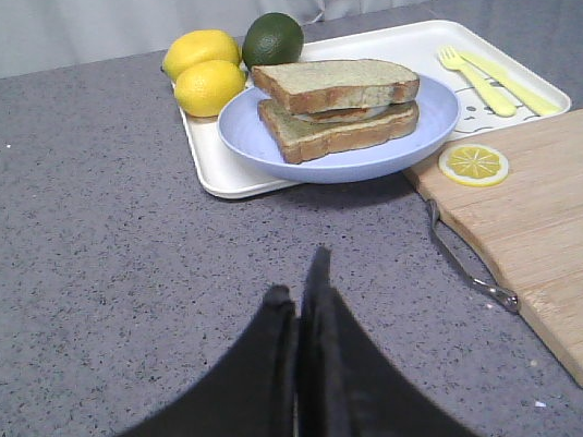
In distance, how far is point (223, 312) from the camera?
37.8 cm

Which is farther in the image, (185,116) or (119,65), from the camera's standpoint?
(119,65)

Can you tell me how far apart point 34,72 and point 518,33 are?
0.629 meters

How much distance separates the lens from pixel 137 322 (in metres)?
0.377

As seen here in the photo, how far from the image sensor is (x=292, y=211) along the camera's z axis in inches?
17.82

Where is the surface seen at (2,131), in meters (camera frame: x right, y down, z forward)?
(-0.312, -0.095, 0.590)

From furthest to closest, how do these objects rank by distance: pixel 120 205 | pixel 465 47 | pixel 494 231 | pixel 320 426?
pixel 465 47
pixel 120 205
pixel 494 231
pixel 320 426

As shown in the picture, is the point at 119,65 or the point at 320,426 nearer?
the point at 320,426

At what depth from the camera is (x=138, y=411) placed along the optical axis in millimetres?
327

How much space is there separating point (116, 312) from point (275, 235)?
5.14 inches

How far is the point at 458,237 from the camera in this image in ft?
1.322

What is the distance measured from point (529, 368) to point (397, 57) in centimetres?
44.2

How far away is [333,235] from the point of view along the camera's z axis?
0.426 meters

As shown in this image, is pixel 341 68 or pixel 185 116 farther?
pixel 185 116

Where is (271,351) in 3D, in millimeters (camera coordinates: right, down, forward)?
(-3, 22, 90)

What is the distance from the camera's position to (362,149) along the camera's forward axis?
474 millimetres

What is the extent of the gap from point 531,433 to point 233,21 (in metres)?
0.628

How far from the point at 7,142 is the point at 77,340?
0.993ft

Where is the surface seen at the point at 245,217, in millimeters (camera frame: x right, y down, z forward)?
(-39, -1, 451)

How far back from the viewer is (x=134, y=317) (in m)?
0.381

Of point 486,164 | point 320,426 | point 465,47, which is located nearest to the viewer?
point 320,426

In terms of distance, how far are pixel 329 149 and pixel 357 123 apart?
0.115 ft

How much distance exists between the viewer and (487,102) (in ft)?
1.792
